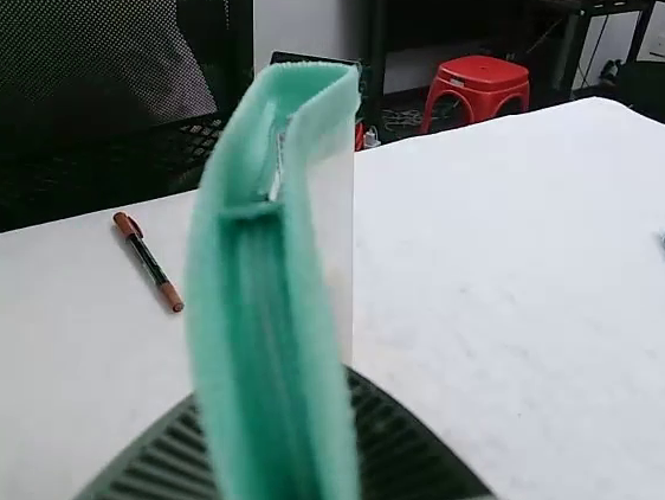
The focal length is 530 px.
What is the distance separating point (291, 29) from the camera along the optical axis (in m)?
2.220

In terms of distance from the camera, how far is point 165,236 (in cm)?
47.6

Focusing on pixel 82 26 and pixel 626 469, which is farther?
pixel 82 26

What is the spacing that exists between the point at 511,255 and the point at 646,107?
1561mm

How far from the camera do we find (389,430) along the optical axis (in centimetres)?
9.9

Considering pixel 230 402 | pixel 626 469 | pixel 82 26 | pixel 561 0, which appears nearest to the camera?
pixel 230 402

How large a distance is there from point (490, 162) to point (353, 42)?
193.6 cm

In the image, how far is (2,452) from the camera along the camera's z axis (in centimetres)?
29.9

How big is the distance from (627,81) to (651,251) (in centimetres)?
162.1

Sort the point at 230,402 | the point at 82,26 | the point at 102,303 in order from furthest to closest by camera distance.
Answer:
the point at 82,26 > the point at 102,303 > the point at 230,402

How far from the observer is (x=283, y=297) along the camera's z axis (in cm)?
9.6

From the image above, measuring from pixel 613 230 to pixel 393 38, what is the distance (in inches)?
80.20

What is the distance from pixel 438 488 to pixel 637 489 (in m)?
0.252

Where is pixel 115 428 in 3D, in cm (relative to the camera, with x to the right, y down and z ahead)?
(-12.7, 10.4, 31.1)

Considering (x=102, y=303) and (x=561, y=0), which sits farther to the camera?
(x=561, y=0)

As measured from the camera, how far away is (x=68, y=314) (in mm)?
395

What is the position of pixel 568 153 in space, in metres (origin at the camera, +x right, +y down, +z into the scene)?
(0.262, -0.107, 0.602)

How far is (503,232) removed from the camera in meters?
0.475

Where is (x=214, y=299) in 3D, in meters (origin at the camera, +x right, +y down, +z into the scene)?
(-0.021, 0.009, 0.094)

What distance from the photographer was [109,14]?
675mm

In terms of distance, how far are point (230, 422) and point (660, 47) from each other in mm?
2637

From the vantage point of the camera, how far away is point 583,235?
0.471 m

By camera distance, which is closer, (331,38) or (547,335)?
(547,335)
